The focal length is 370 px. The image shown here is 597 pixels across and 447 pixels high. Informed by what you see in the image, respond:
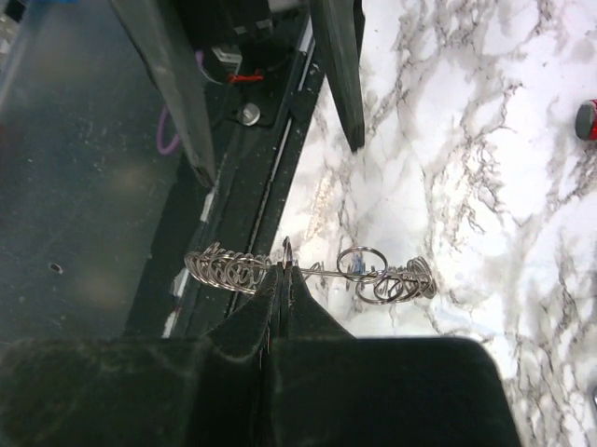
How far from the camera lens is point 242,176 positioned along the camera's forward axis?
0.455 meters

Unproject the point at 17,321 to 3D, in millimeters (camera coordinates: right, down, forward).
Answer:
(-385, 131, 491)

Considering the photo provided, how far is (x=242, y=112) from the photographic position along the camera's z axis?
1.534 ft

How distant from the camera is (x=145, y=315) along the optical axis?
0.448 m

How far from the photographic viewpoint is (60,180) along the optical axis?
520 mm

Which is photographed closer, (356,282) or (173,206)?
(356,282)

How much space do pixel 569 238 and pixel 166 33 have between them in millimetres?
400

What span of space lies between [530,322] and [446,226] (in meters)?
0.121

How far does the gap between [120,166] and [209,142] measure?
425mm

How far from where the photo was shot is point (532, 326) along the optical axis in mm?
352

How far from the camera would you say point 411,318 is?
37.9cm

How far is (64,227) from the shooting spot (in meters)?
0.502

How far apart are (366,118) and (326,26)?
0.326m

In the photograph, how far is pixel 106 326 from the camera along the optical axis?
45.8 cm

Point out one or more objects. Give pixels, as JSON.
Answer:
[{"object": "keyring", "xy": [224, 268]}]

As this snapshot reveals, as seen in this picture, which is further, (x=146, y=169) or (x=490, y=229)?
(x=146, y=169)

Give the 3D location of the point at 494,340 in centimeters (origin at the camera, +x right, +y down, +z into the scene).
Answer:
(19.1, 11.3, 35.7)

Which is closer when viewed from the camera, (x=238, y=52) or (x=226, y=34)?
(x=226, y=34)
